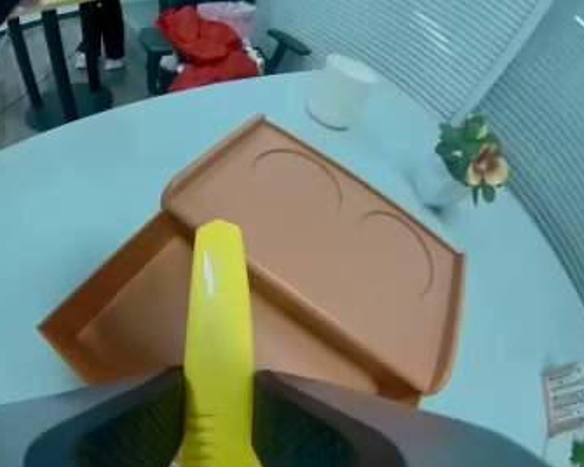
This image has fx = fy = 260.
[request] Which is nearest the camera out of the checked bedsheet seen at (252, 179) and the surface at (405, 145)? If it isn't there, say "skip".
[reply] skip
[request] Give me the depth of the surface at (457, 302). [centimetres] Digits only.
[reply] 20.4
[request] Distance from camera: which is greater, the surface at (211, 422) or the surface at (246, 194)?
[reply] surface at (246, 194)
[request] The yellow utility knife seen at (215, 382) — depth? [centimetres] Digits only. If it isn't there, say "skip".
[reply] 9.5
